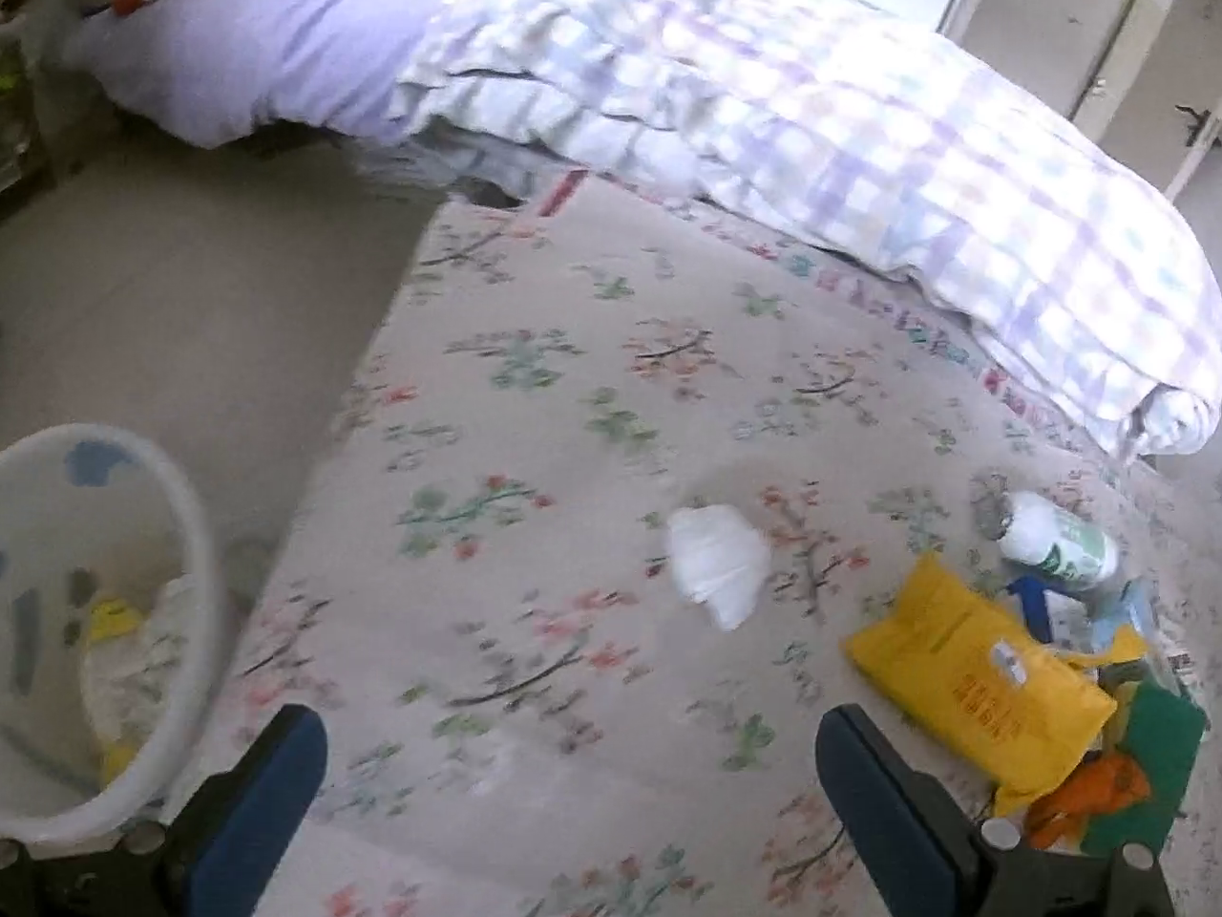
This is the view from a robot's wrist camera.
The image puts the yellow pouch at (x=952, y=655) at a depth of 19 cm.
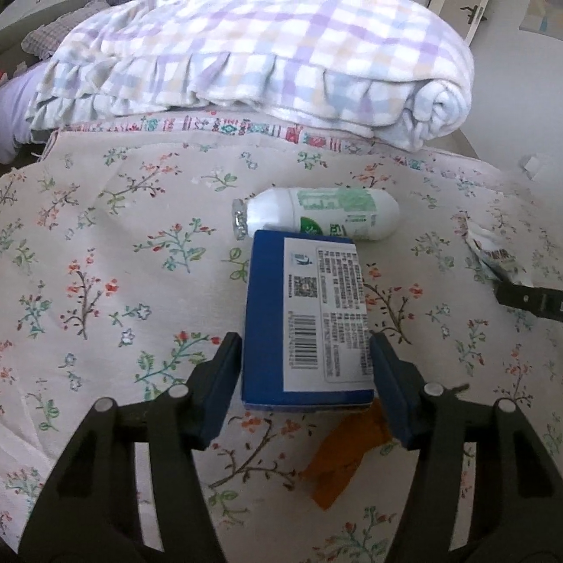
The image puts the floral bedspread at (x=110, y=278) at a depth of 14 cm.
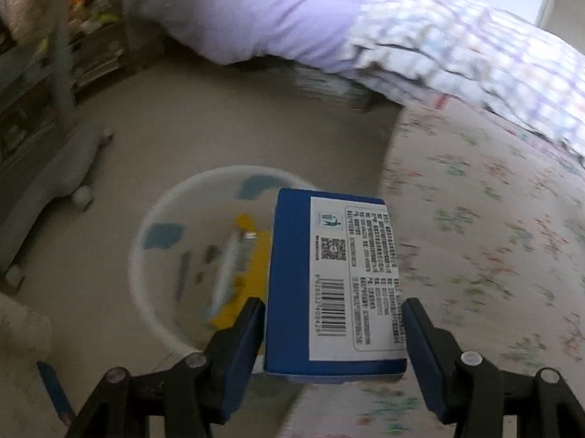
The image puts the blue box at (x=334, y=325) at a depth of 11 cm.
